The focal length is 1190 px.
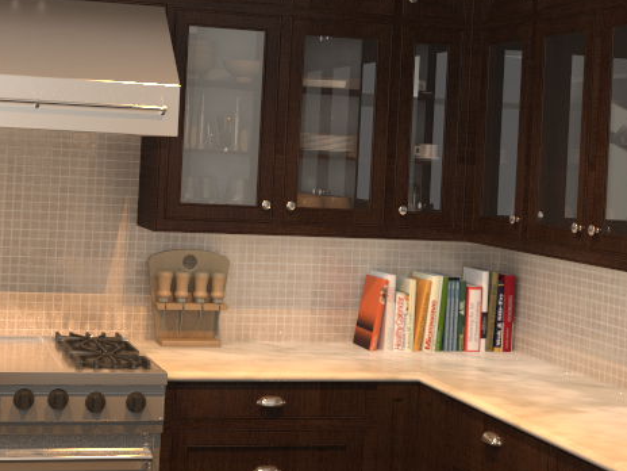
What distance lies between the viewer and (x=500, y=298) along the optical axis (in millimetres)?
4768

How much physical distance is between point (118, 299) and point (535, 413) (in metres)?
1.61

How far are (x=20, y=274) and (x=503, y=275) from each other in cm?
187

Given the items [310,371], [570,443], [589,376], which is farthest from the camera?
[589,376]

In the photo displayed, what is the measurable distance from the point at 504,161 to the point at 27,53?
1.72 m

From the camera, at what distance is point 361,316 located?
471 cm

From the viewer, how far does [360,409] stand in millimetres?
4147

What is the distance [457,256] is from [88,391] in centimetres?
176

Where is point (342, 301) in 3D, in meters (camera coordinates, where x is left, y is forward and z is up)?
(-0.11, 4.75, -0.25)

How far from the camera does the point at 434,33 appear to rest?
176 inches

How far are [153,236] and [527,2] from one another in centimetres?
159

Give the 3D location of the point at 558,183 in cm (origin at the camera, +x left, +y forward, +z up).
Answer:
(-79, 399, 17)

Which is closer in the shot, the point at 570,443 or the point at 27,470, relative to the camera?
the point at 570,443

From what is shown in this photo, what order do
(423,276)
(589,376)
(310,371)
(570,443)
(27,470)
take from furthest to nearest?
(423,276) → (589,376) → (310,371) → (27,470) → (570,443)

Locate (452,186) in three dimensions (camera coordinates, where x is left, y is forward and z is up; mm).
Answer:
(-512, 4537, 188)

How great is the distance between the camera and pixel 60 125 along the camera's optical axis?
147 inches

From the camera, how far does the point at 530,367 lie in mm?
4471

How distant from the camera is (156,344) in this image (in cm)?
440

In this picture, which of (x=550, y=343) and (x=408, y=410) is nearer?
(x=408, y=410)

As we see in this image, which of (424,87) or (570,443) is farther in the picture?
(424,87)

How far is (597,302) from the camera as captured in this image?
4.31 metres

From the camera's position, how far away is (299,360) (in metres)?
4.27

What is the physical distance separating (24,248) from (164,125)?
2.76ft
